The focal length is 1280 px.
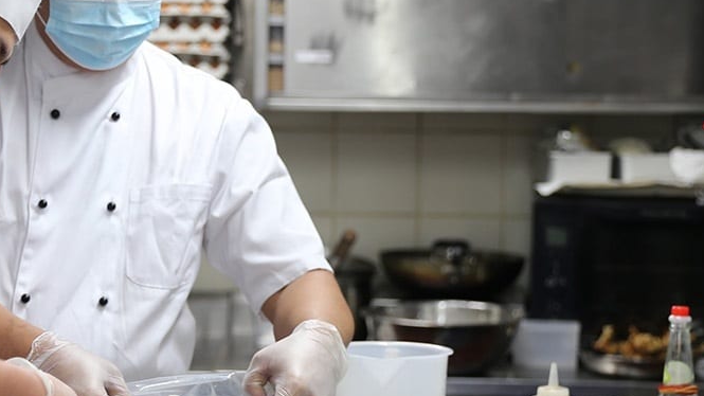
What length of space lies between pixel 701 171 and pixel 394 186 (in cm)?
96

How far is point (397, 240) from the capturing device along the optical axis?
4.04 metres

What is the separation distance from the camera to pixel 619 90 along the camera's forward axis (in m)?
3.69

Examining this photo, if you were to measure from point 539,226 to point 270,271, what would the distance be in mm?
1500

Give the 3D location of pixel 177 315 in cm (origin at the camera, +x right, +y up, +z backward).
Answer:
(-31, -21, -226)

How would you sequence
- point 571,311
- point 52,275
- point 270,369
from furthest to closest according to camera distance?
point 571,311, point 52,275, point 270,369

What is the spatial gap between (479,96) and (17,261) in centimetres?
184

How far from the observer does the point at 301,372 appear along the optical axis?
177 cm

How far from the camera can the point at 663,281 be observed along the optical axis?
3.57m

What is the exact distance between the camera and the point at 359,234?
13.3ft

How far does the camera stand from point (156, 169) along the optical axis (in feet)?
7.34

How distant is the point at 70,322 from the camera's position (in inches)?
84.0

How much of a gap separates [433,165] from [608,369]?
97 cm

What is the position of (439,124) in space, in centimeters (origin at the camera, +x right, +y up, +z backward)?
(28, 23, -404)

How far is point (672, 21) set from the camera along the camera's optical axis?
3.68m

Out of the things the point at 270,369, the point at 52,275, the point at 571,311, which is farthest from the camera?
the point at 571,311

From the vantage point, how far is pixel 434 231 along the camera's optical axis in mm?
4048

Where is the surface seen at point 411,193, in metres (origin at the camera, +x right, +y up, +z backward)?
(0.19, 0.01, -4.04)

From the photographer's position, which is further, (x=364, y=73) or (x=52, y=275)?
(x=364, y=73)

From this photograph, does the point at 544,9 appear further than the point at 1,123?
Yes

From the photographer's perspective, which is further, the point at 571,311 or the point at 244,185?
the point at 571,311

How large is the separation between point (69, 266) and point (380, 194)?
197 cm

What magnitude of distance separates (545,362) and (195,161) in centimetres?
153
